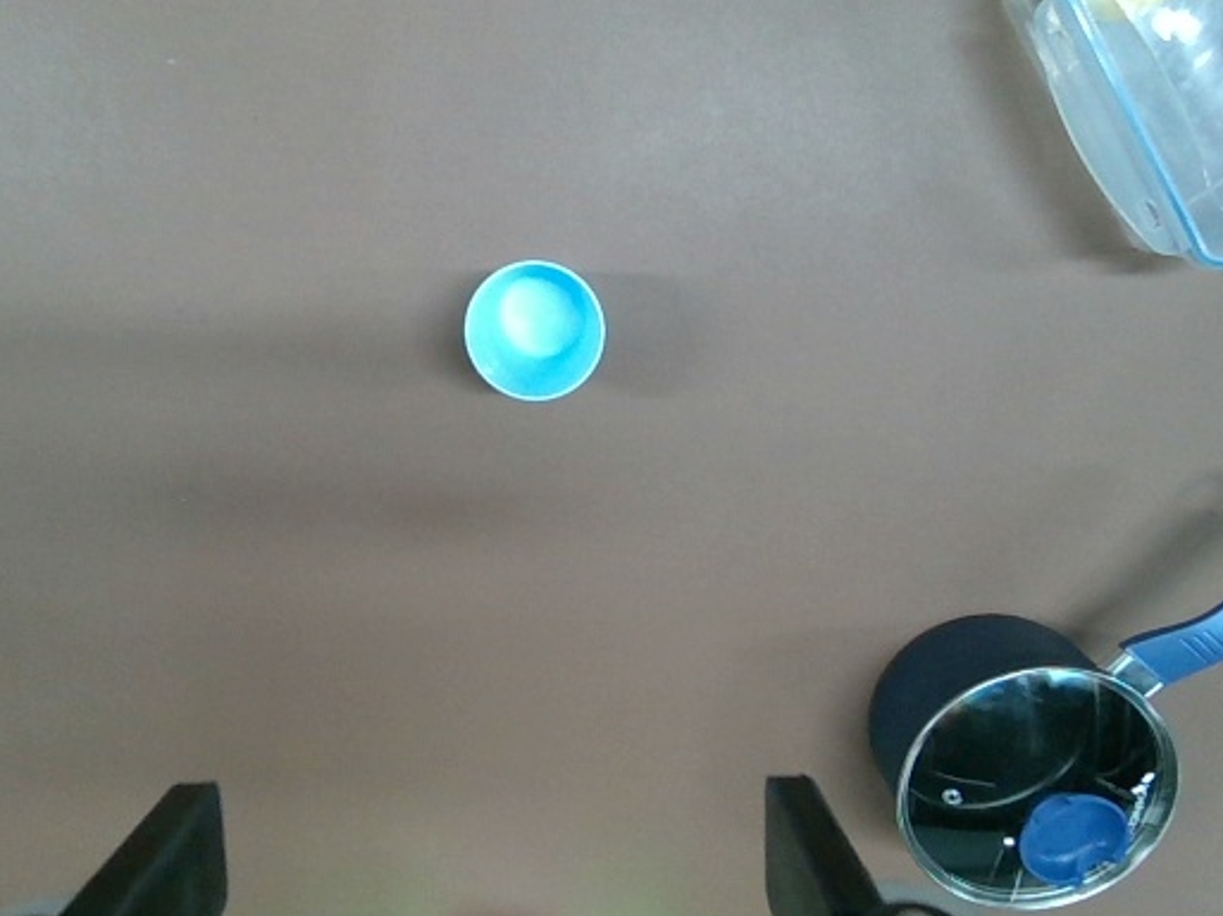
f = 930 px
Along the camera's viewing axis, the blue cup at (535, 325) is 560 mm out.
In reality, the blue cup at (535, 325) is 80 mm wide.
